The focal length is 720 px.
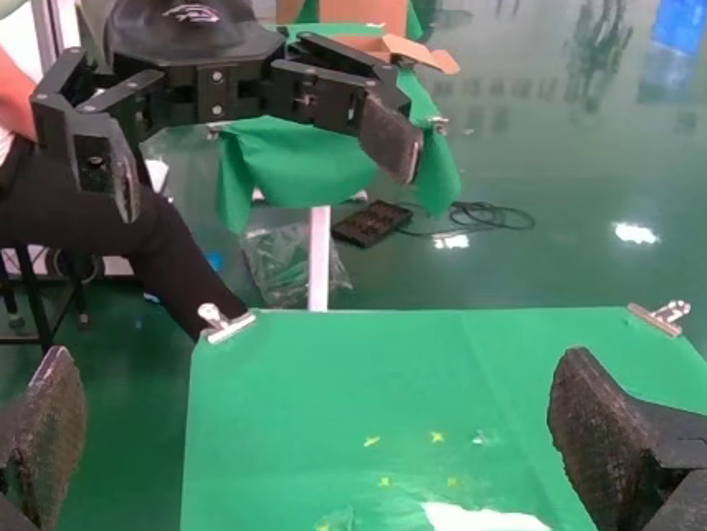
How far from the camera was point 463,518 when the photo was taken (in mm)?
669

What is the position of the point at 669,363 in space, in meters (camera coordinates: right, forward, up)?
(0.377, 0.908, -0.119)

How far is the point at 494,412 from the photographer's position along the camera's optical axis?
2.646 ft

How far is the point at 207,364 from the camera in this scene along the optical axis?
855mm

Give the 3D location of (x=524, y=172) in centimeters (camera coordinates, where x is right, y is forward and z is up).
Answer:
(83.5, 376.0, 45.3)

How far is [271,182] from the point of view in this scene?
2.001 m

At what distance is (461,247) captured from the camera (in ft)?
10.231

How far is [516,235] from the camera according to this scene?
3223mm

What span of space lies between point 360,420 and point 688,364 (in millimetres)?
416

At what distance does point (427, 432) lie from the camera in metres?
0.770

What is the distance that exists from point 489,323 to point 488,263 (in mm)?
2087

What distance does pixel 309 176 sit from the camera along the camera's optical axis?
2.013 m

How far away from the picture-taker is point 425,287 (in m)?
2.826

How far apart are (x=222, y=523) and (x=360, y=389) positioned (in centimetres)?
24.4

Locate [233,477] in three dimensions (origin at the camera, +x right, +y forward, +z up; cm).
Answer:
(-12.0, 69.8, -21.1)

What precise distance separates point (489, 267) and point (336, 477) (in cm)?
235.1

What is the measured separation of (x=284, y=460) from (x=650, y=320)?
1.784ft
